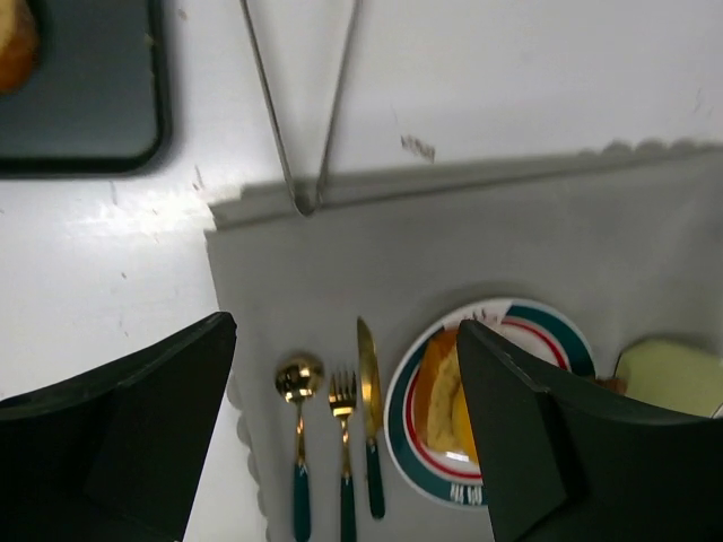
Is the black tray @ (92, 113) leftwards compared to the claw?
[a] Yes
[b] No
a
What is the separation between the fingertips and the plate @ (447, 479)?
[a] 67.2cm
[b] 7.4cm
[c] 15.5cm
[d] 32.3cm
d
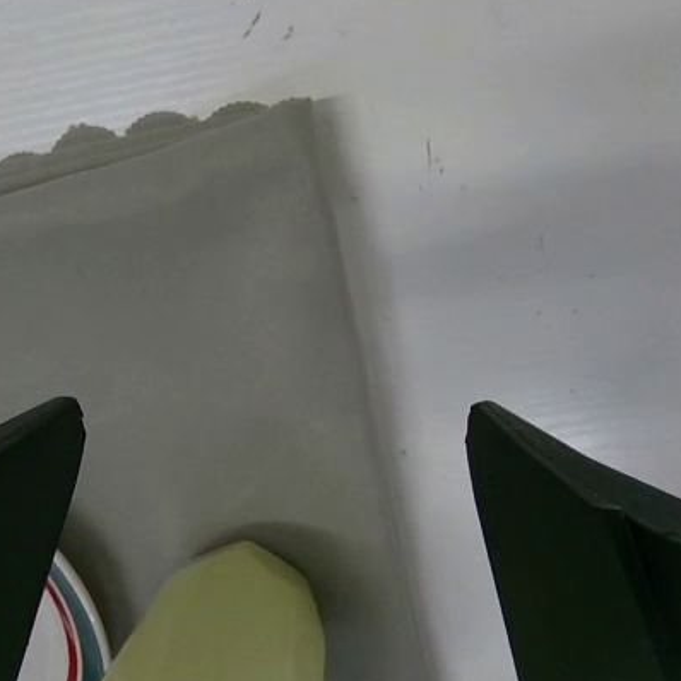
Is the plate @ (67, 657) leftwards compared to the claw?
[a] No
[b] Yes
b
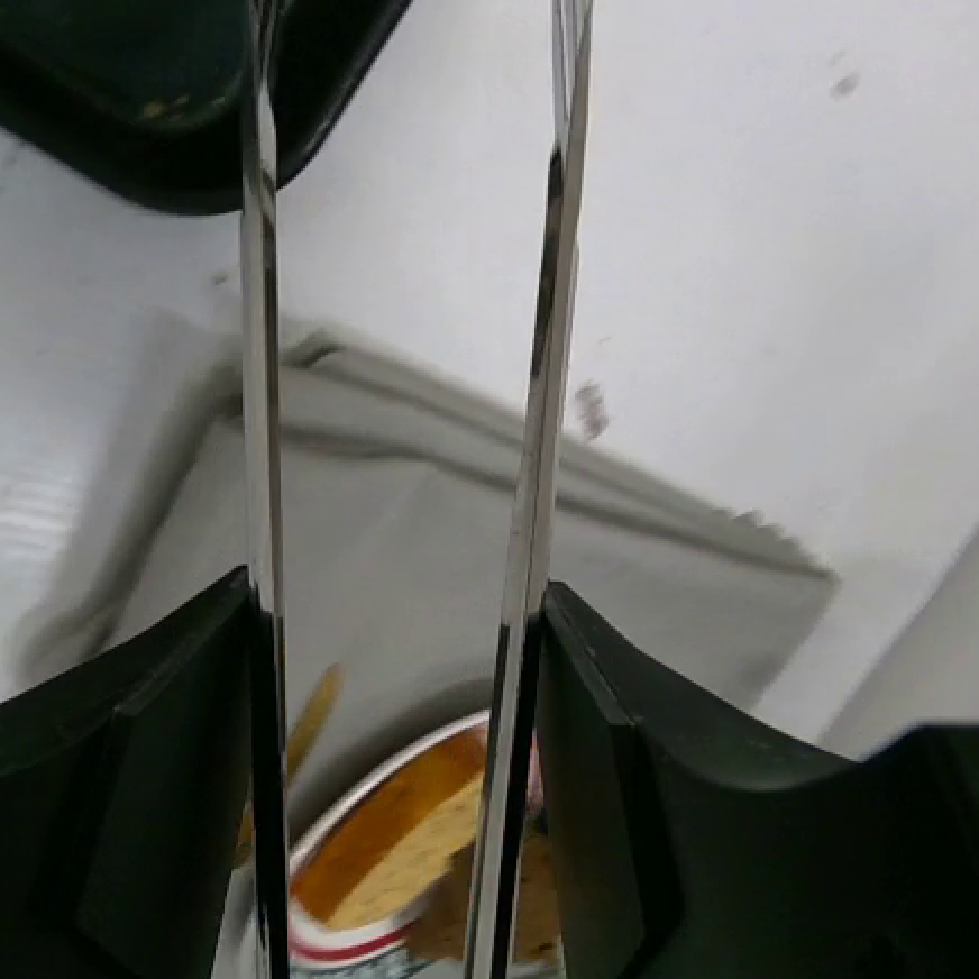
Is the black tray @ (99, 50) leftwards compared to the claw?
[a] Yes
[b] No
a
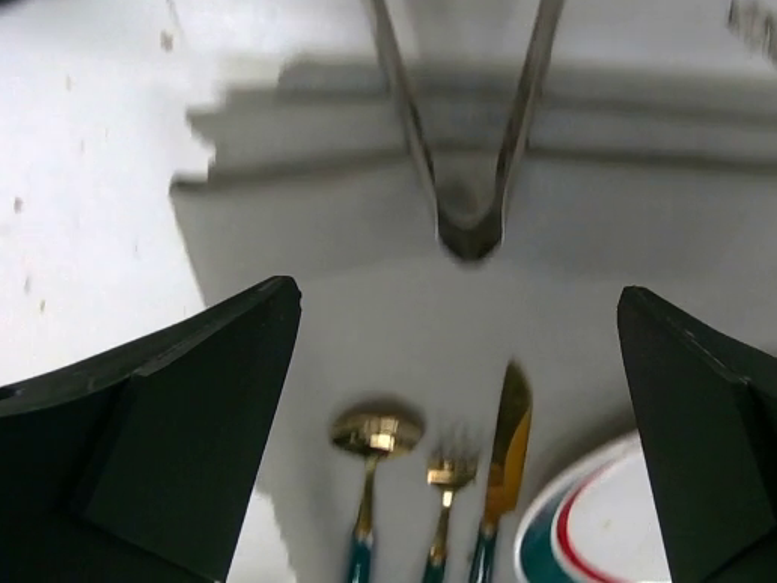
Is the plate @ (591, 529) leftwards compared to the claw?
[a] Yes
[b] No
b
